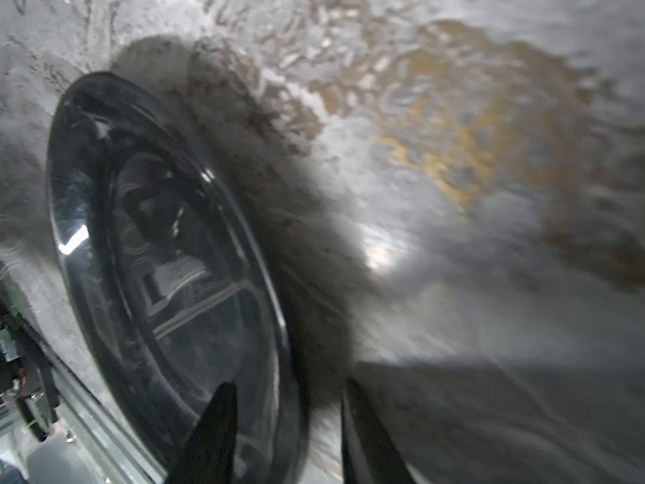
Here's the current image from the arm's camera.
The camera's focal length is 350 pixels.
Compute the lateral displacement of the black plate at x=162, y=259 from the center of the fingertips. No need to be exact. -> 0.05 meters to the left
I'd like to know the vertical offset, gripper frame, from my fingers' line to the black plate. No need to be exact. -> 0.01 meters up
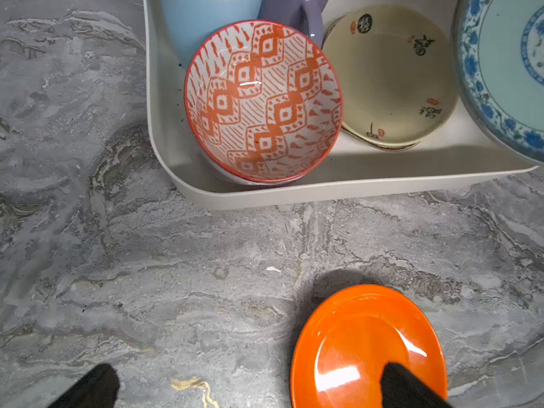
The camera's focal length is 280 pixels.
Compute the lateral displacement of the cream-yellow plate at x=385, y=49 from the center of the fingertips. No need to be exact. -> 0.16 meters to the right
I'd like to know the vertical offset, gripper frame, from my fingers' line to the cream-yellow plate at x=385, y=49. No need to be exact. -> 0.11 meters up
